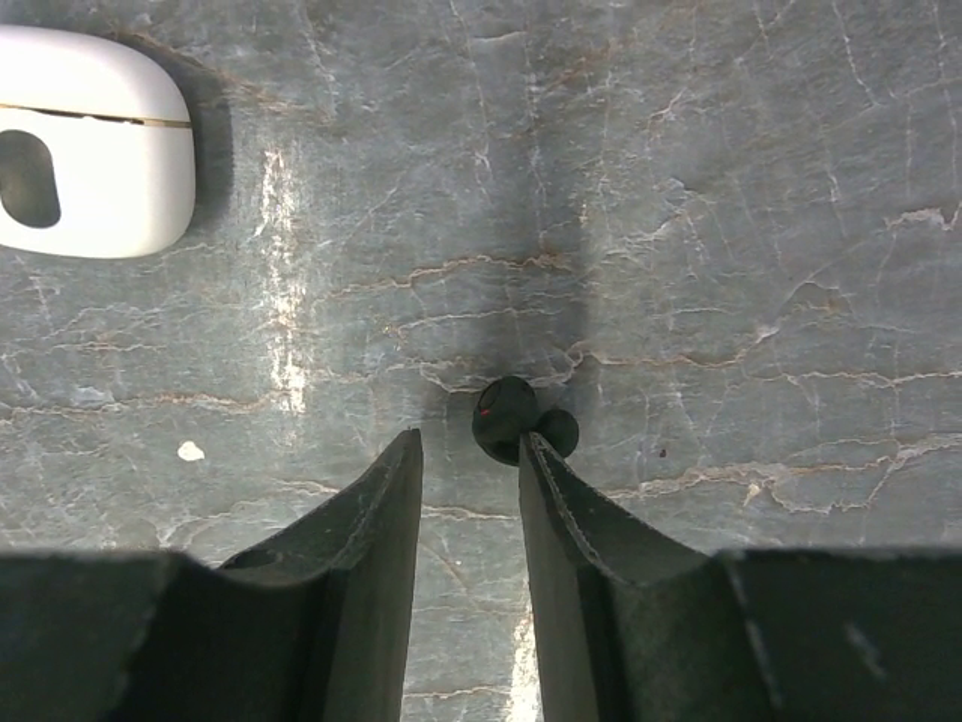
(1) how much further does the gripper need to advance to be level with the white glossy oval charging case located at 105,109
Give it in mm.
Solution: 31
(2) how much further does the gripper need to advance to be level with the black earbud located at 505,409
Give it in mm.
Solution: 6
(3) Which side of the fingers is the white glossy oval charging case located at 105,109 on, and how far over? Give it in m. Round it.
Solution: 0.07 to the left
